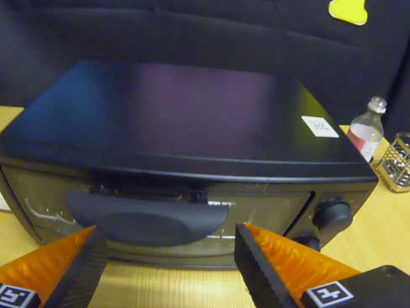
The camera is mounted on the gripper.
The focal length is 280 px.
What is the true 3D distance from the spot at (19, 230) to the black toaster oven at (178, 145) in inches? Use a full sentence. The Euclidean distance from the spot at (19, 230) to the black toaster oven at (178, 145) measures 11.0 inches.
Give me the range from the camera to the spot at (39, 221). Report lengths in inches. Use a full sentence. From the viewpoint of this photo, the spot at (39, 221) is 8.7 inches away.
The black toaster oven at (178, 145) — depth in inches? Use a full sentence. The estimated depth of the black toaster oven at (178, 145) from the camera is 8.2 inches.
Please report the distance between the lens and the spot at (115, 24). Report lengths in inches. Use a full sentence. The distance between the lens and the spot at (115, 24) is 24.1 inches.
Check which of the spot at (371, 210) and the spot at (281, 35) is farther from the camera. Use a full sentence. Between the spot at (371, 210) and the spot at (281, 35), the object deeper in the scene is the spot at (281, 35).
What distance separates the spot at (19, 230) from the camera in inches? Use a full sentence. As far as I can tell, the spot at (19, 230) is 11.8 inches from the camera.
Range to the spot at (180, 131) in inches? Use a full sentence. The spot at (180, 131) has a depth from the camera of 8.8 inches.
